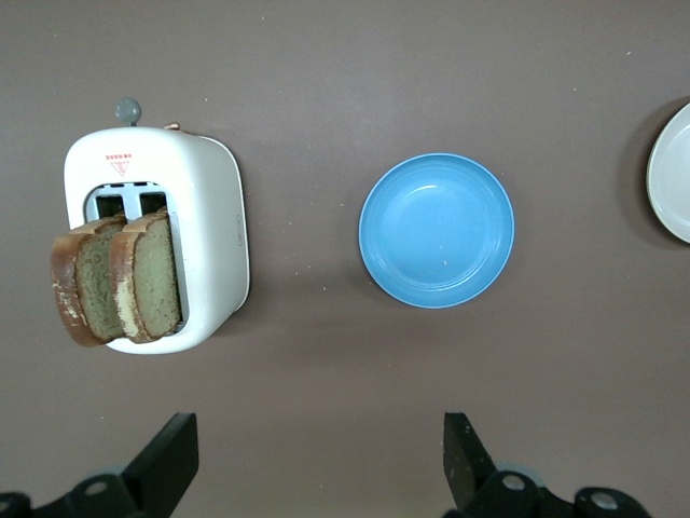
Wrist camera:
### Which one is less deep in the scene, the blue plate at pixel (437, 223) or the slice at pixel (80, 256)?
It's the slice.

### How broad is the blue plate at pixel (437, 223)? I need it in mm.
Approximately 197 mm.

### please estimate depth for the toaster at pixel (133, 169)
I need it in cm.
Roughly 38.1 cm.

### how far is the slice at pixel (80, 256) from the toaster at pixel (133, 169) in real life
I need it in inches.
I get 3.7 in.

